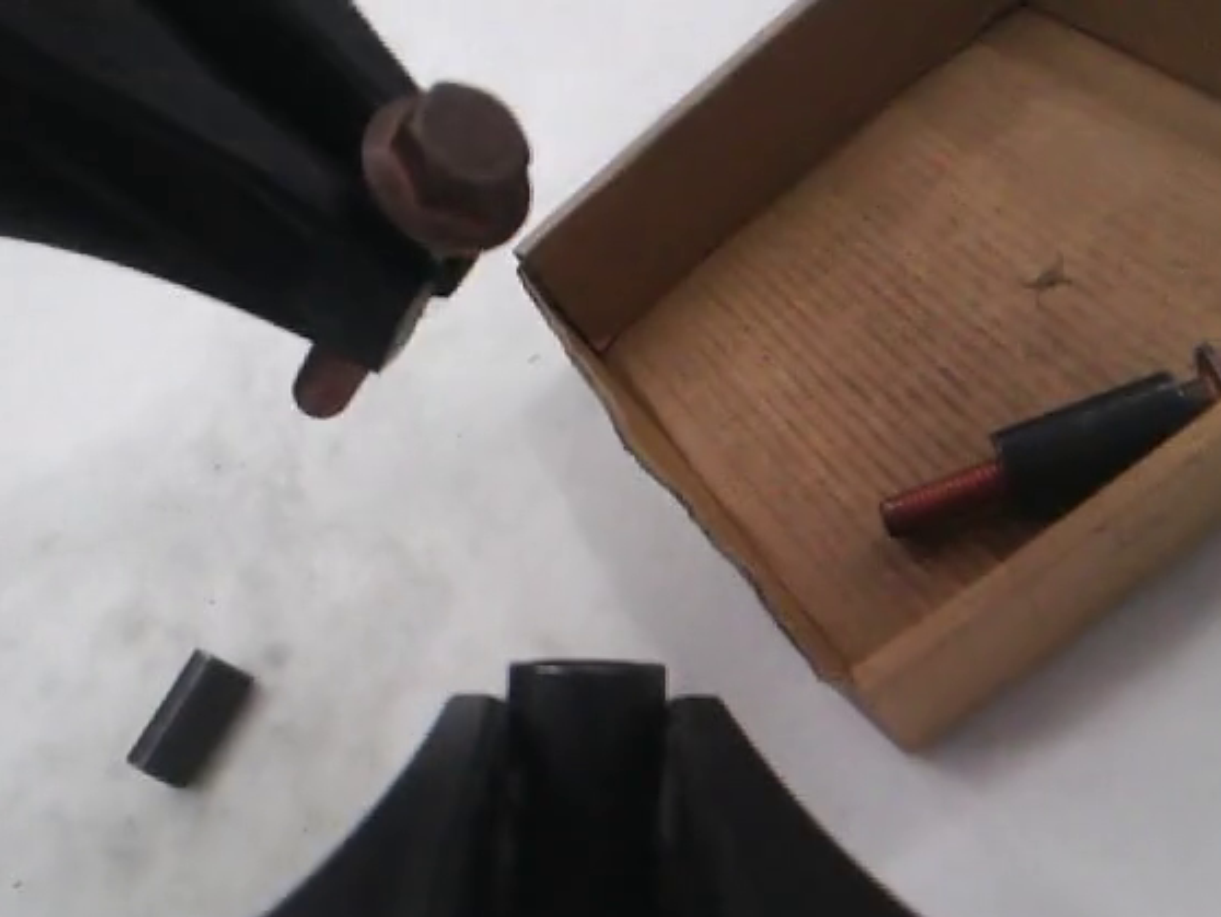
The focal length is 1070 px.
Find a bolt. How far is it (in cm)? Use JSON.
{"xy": [445, 154], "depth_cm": 12.3}
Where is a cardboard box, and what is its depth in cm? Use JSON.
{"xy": [799, 311], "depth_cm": 28.0}
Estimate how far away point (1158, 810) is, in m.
0.192
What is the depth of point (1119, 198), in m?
0.253
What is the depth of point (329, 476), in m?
0.340
